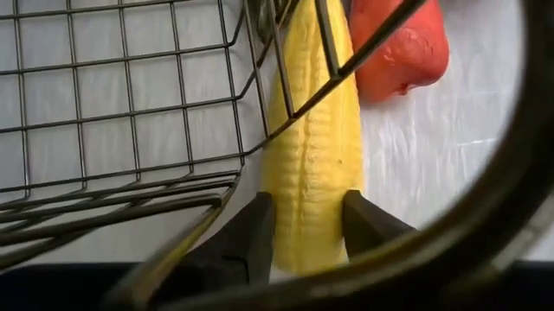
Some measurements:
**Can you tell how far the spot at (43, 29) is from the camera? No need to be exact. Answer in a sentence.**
The spot at (43, 29) appears at a camera distance of 14 cm.

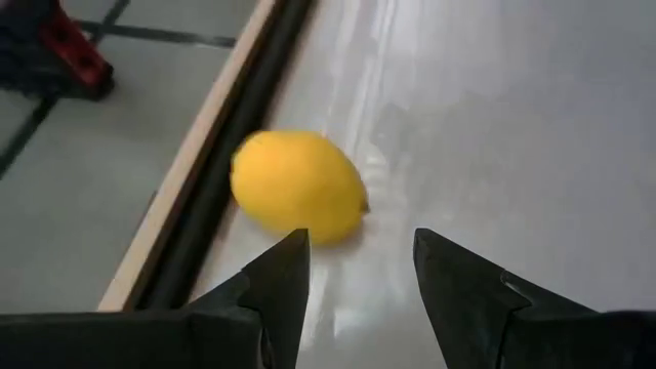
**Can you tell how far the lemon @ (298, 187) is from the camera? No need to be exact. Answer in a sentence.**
The lemon @ (298, 187) appears at a camera distance of 14 cm.

